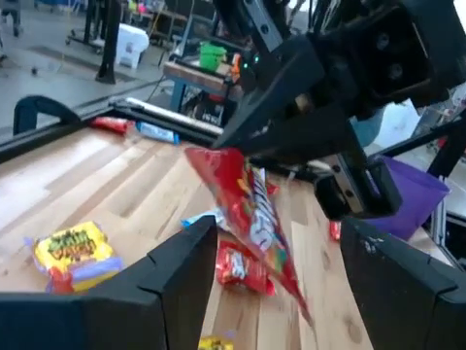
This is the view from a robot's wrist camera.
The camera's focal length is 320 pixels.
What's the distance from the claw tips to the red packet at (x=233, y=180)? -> ~3.5 centimeters
